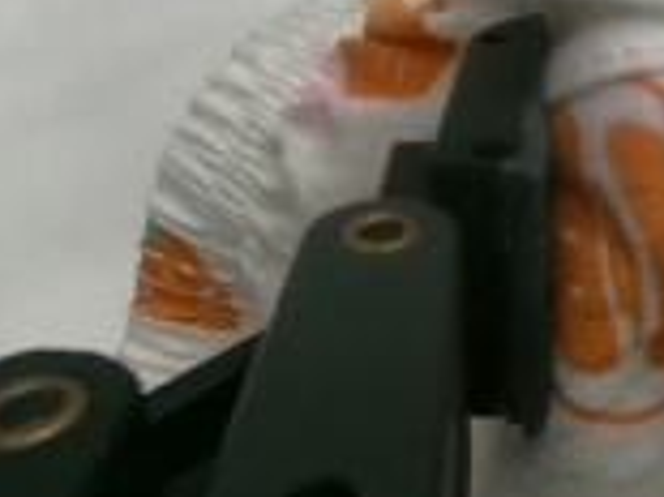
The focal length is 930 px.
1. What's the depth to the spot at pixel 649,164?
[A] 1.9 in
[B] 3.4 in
B
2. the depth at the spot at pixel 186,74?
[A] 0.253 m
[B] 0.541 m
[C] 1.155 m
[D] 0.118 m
A
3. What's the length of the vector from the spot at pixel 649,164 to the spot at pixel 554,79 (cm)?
1.3 cm
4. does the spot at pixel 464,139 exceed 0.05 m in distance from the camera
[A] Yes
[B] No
A
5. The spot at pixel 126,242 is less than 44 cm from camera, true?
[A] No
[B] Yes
B
